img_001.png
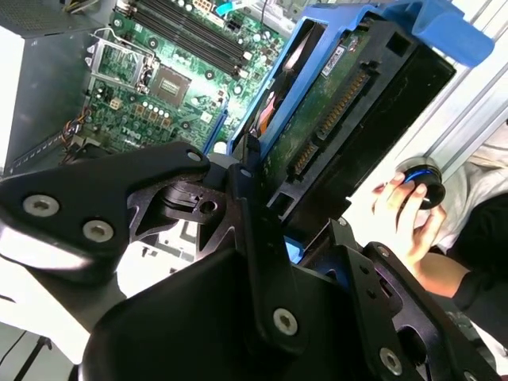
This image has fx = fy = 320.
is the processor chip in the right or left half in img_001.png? left
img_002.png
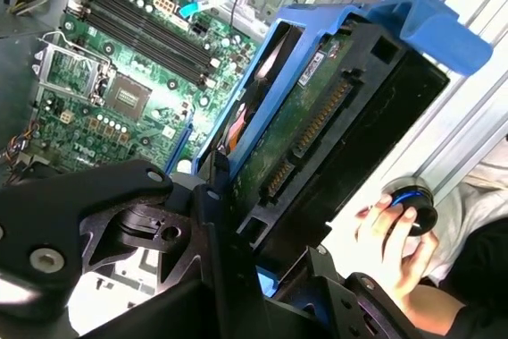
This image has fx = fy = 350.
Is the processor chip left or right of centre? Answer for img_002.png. left
